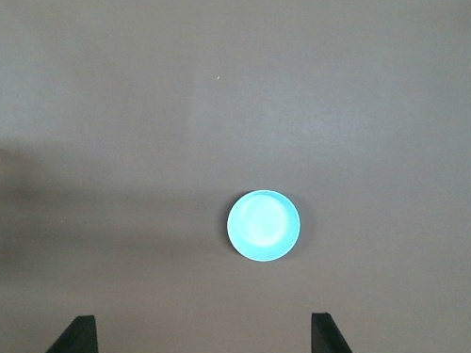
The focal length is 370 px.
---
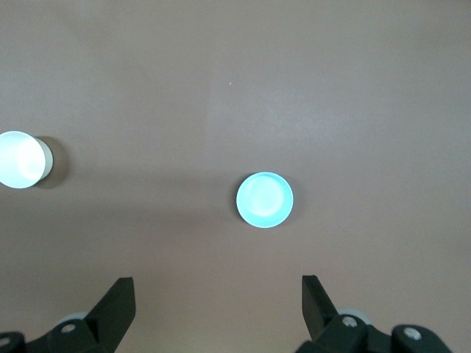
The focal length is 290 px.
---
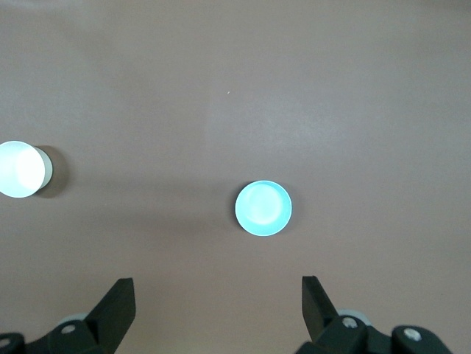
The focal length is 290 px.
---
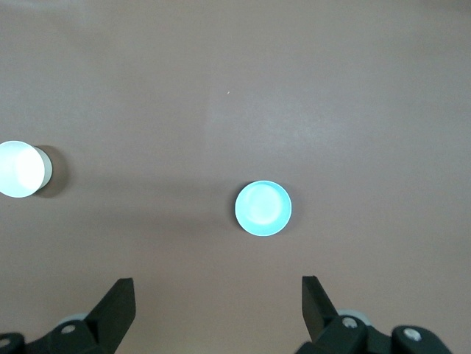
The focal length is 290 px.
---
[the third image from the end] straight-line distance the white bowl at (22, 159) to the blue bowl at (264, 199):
534 millimeters
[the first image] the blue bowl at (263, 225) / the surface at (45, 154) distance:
402 millimeters
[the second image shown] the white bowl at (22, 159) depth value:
614 millimeters
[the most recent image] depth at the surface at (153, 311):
670 millimeters
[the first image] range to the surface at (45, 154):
634 millimeters
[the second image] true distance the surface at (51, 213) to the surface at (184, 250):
322 millimeters
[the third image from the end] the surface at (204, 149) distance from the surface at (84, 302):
468 millimeters
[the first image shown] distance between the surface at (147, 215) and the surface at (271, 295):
263 millimeters
